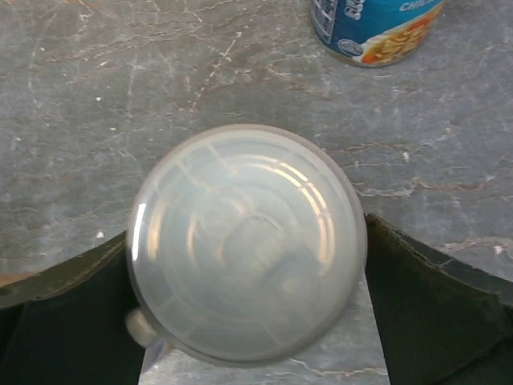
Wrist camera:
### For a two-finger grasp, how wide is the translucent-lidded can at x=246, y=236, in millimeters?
67 millimeters or so.

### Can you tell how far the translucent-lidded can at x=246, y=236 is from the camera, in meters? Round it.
I'd say 0.10 meters.

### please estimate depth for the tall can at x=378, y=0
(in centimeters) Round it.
The camera is 19 centimeters from the tall can at x=378, y=0.

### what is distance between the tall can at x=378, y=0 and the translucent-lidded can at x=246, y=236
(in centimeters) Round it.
Roughly 15 centimeters in a straight line.

